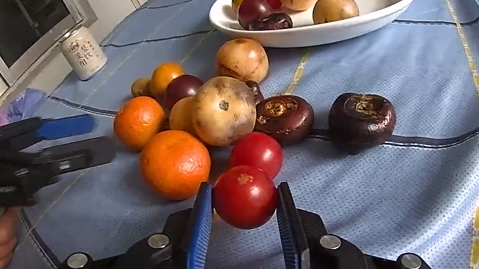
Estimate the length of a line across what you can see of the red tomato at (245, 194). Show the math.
Physical span ≈ 2.8 cm
Edges: (245, 165), (245, 229)
Span in the image = 229 - 165 = 64 px
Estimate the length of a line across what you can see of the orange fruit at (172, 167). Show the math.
Physical span ≈ 4.0 cm
Edges: (154, 189), (196, 139)
Span in the image = √((196 - 154)² + (189 - 139)²) = 65 px
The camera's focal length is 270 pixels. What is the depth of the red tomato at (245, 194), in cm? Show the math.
Depth = focal length · physical span / span in the image = 270 · 2.8 / 64 = 11.8 cm
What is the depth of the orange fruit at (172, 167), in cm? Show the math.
Depth = focal length · physical span / span in the image = 270 · 4.0 / 65 = 16.6 cm
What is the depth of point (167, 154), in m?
0.156
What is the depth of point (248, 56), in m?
0.215
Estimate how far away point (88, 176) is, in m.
0.221
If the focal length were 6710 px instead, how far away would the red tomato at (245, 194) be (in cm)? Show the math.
Depth = focal length · physical span / span in the image = 6710 · 2.8 / 64 = 293.6 cm
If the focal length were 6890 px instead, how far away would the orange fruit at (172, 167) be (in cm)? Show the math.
Depth = focal length · physical span / span in the image = 6890 · 4.0 / 65 = 424.0 cm
